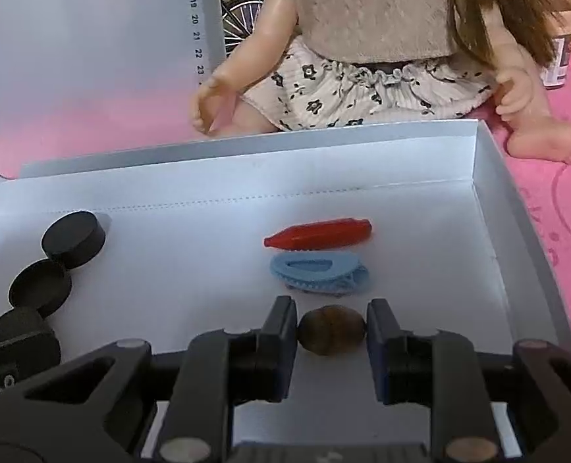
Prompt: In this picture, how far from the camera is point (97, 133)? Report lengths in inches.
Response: approx. 12.1 inches

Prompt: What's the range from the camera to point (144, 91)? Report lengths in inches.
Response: approx. 11.4 inches

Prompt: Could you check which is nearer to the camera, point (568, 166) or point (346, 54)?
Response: point (568, 166)

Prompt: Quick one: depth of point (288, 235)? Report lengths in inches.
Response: approx. 8.1 inches

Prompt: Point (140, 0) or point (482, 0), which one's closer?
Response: point (482, 0)

